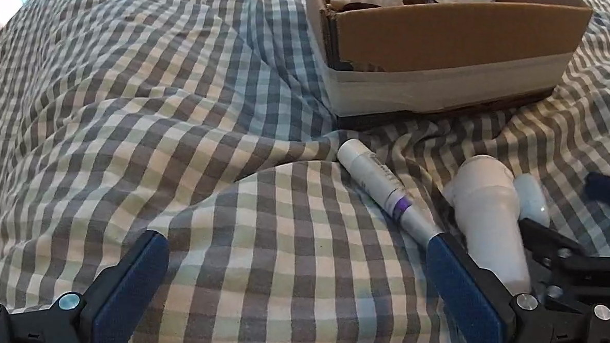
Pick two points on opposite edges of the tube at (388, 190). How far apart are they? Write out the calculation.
Actual span ~ 1.9 cm
Endpoints: (376, 203), (399, 180)
Span in pixels = sqrt((399 - 376)**2 + (203 - 180)**2) = 33 px
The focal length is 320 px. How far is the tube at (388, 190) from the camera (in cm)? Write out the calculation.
Distance = focal length * actual span / span in pixels = 320 * 1.9 / 33 = 18.4 cm
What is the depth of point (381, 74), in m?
0.19
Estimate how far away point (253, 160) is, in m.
0.18
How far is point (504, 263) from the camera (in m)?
0.13
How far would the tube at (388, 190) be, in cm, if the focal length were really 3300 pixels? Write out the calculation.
Distance = focal length * actual span / span in pixels = 3300 * 1.9 / 33 = 190.0 cm
